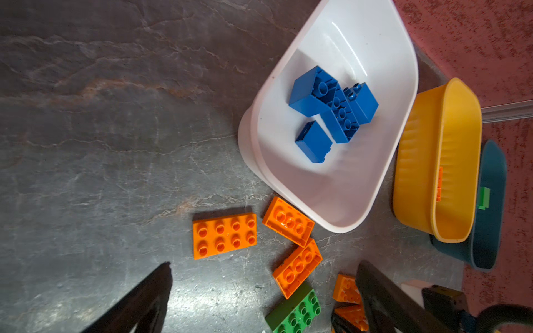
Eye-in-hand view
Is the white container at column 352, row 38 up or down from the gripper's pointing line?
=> up
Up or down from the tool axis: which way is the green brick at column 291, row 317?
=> down
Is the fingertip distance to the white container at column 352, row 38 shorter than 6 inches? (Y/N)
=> N
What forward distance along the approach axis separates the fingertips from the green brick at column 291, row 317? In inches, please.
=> approximately 2.2 inches
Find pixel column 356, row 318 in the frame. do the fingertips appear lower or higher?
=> higher
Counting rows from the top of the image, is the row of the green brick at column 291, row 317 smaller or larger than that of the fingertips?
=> larger
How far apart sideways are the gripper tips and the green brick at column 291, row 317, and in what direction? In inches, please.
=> right by 1.3 inches
